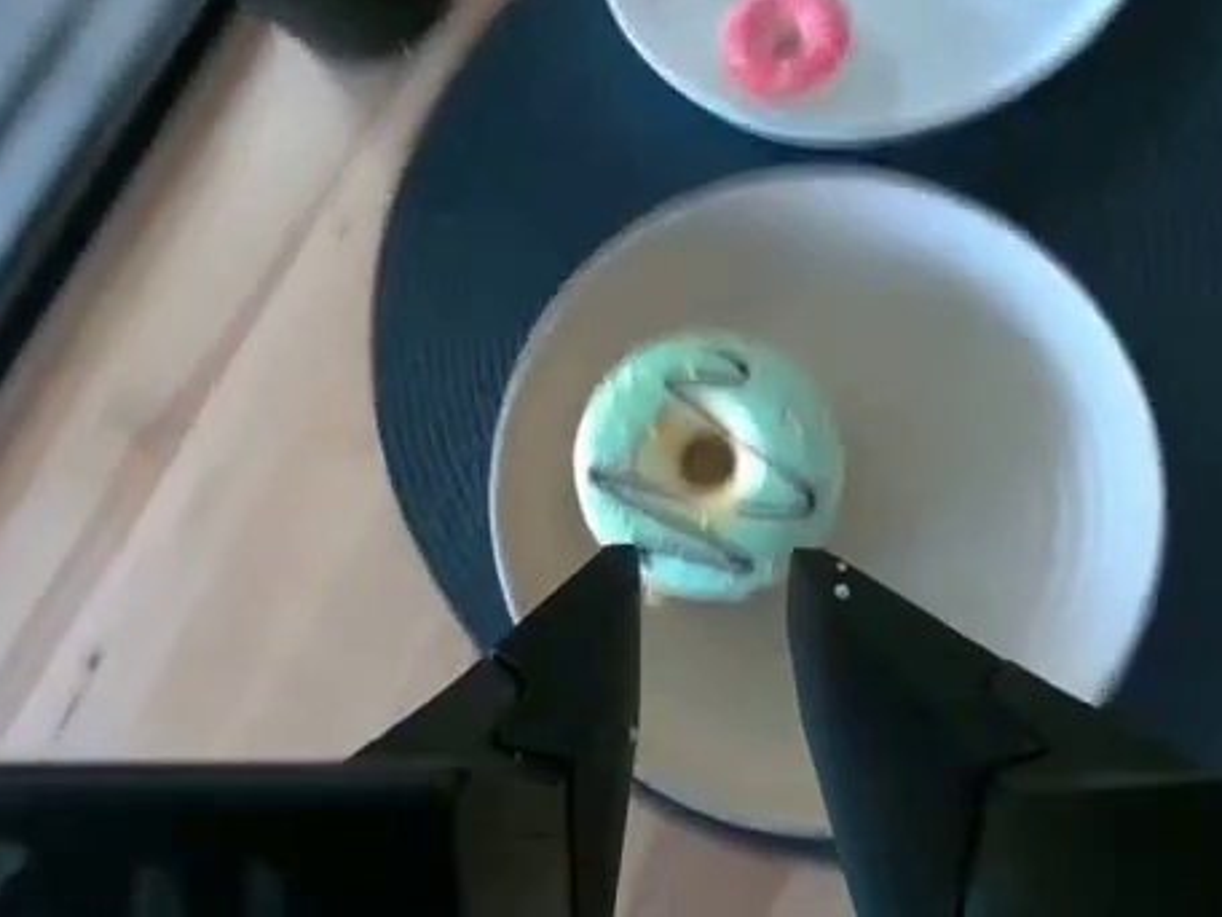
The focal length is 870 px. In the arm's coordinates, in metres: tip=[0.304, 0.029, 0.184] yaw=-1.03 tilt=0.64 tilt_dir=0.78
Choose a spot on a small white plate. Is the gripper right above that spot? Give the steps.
Small white plate: at (960, 41)
Spot straight below the gripper: (782, 646)
Error right in the image ≈ 0.072 m
Error up in the image ≈ 0.204 m
Image right, in the arm's axes = (cos(yaw), sin(yaw)) = (cos(-1.03), sin(-1.03)) = (0.515, -0.857)
Image up, in the arm's axes = (-sin(yaw), cos(yaw)) = (0.857, 0.515)
Move = error right * image right + error up * image up = 0.072 * (0.515, -0.857) + 0.204 * (0.857, 0.515) = (0.212, 0.043) m
New position = tip + move = (0.304, 0.029) + (0.212, 0.043) = (0.516, 0.072) m
Length of the move = sqrt(0.212^2 + 0.043^2) = 0.216 m
Lined up (within 0.02 m)? 0.216 >= 0.02, so no
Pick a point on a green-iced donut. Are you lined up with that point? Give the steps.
Green-iced donut: at (706, 451)
Spot straight below the gripper: (782, 646)
Error right in the image ≈ -0.019 m
Error up in the image ≈ 0.056 m
Image right, in the arm's axes = (cos(yaw), sin(yaw)) = (cos(-1.03), sin(-1.03)) = (0.515, -0.857)
Image up, in the arm's axes = (-sin(yaw), cos(yaw)) = (0.857, 0.515)
Move = error right * image right + error up * image up = -0.019 * (0.515, -0.857) + 0.056 * (0.857, 0.515) = (0.038, 0.045) m
New position = tip + move = (0.304, 0.029) + (0.038, 0.045) = (0.342, 0.074) m
Length of the move = sqrt(0.038^2 + 0.045^2) = 0.059 m
Lined up (within 0.02 m)? 0.059 >= 0.02, so no
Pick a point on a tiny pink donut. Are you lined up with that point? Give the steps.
Tiny pink donut: at (783, 30)
Spot straight below the gripper: (782, 646)
Error right in the image ≈ 0.011 m
Error up in the image ≈ 0.206 m
Image right, in the arm's axes = (cos(yaw), sin(yaw)) = (cos(-1.03), sin(-1.03)) = (0.515, -0.857)
Image up, in the arm's axes = (-sin(yaw), cos(yaw)) = (0.857, 0.515)
Move = error right * image right + error up * image up = 0.011 * (0.515, -0.857) + 0.206 * (0.857, 0.515) = (0.182, 0.097) m
New position = tip + move = (0.304, 0.029) + (0.182, 0.097) = (0.486, 0.126) m
Length of the move = sqrt(0.182^2 + 0.097^2) = 0.206 m
Lined up (within 0.02 m)? 0.206 >= 0.02, so no
